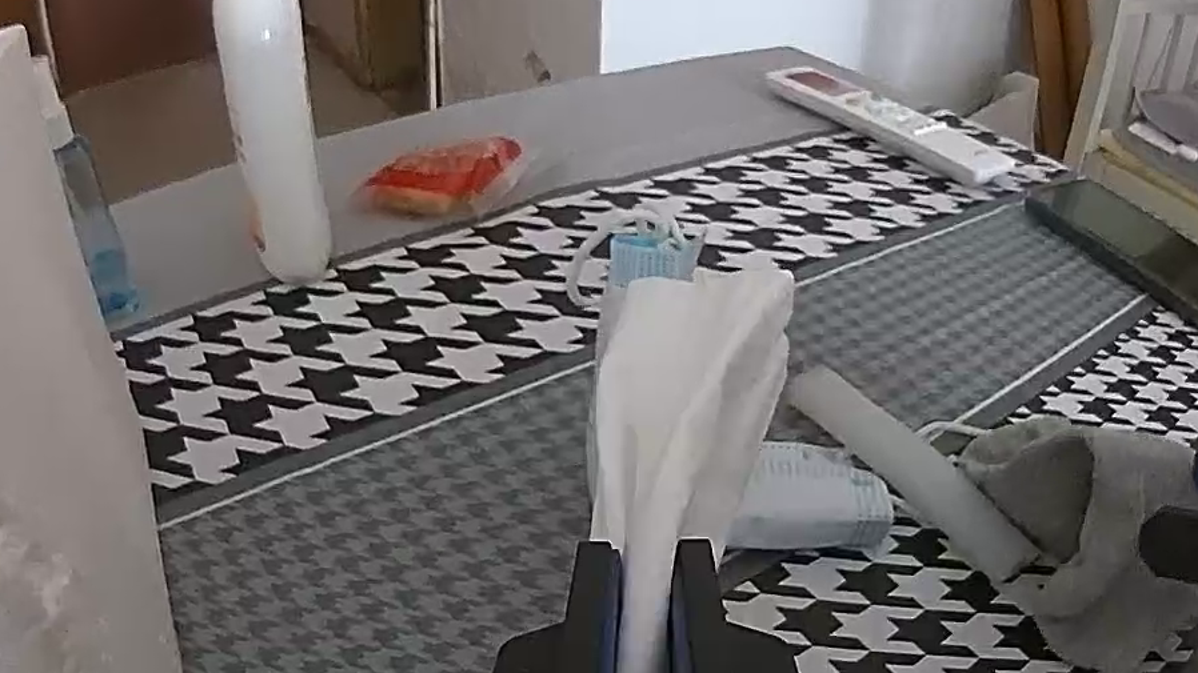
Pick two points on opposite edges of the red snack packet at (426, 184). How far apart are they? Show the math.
Physical size: about 8.0 cm
Endpoints: (363, 196), (513, 169)
Size in pixels = sqrt((513 - 363)^2 + (196 - 169)^2) = 152 px
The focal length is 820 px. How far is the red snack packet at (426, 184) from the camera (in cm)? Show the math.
Distance = focal length * physical size / size in pixels = 820 * 8.0 / 152 = 43.2 cm
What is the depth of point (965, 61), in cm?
203.5
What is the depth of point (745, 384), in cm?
14.3
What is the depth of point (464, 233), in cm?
39.6
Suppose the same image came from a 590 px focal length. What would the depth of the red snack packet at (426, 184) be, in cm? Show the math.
Distance = focal length * physical size / size in pixels = 590 * 8.0 / 152 = 31.1 cm
